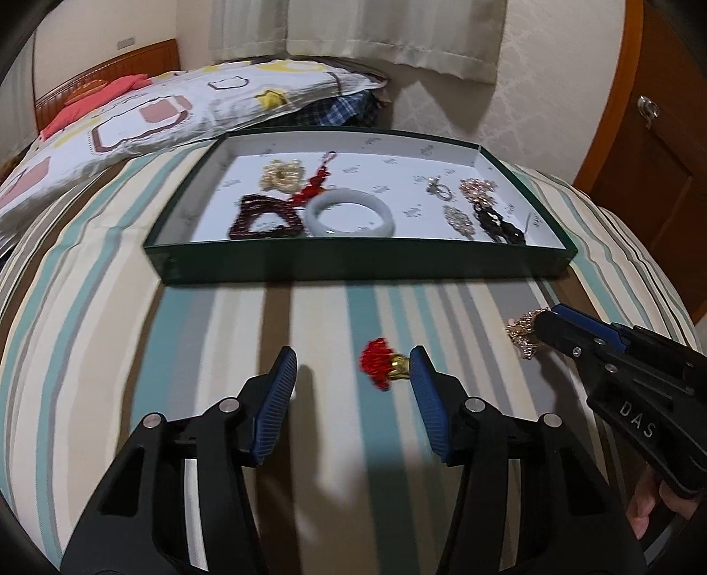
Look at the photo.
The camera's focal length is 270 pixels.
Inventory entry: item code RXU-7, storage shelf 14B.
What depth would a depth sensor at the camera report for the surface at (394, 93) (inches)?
31.3 inches
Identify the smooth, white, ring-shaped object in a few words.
A white bangle
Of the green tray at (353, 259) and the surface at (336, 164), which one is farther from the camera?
The surface at (336, 164)
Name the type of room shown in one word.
Bedroom
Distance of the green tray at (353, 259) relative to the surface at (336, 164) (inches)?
6.8 inches
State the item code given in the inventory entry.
RXU-7
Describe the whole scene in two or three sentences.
A shallow dark green tray with a white inside holds a white bangle, beaded pieces and other small ornaments on a striped cloth. In front of it are a small red and gold ornament and the black jaws of a gripper, with another black gripper at the right holding a sparkly piece. A bed with a patterned cover, a pale curtain and a wooden door are in the background.
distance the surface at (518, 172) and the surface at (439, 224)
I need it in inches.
13.3 inches
